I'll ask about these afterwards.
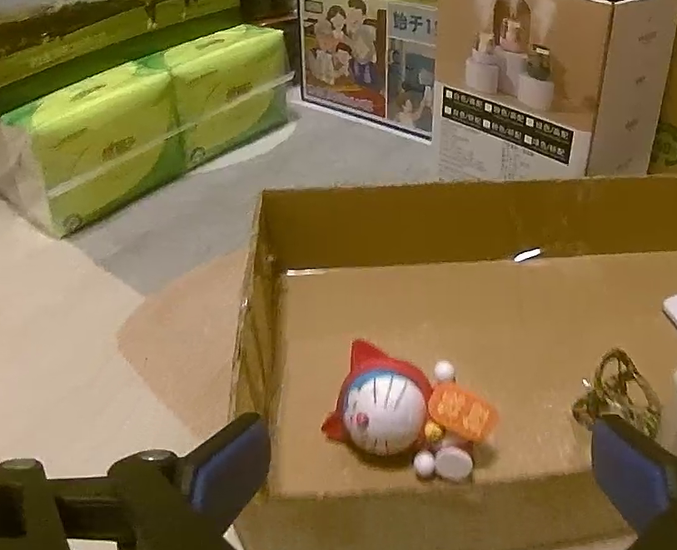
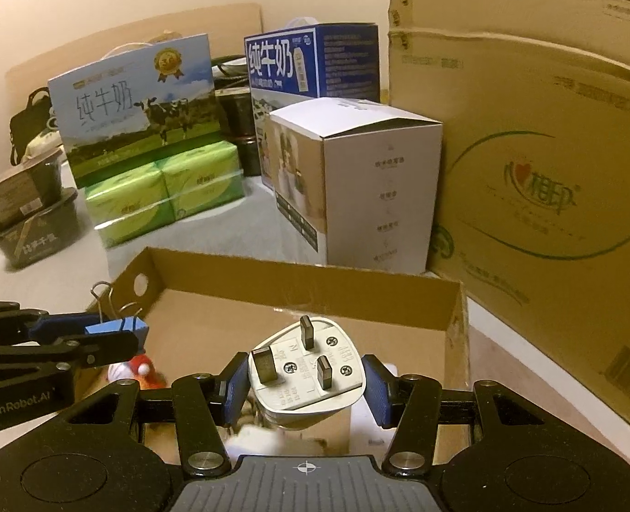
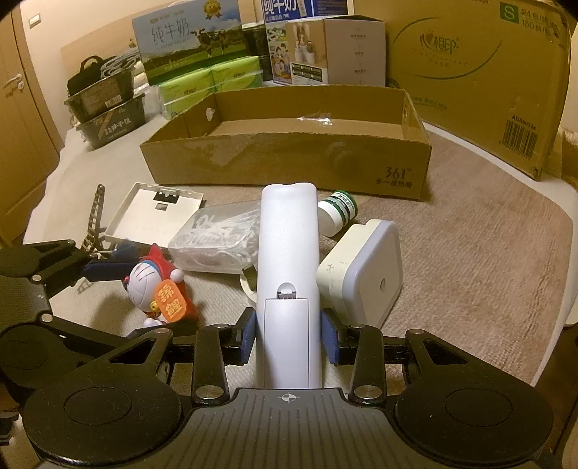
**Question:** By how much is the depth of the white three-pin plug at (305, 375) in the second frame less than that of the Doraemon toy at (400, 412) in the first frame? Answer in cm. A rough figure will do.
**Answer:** 14

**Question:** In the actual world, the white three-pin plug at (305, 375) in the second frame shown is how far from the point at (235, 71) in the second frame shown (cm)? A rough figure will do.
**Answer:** 136

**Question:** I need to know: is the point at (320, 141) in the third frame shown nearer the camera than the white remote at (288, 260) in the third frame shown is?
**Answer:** No.

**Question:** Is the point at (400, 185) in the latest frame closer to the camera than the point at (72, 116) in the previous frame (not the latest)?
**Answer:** Yes.

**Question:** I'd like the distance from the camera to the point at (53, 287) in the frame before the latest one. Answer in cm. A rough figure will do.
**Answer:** 41

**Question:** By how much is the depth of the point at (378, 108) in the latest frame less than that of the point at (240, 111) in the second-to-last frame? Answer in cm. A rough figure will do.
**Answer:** 21

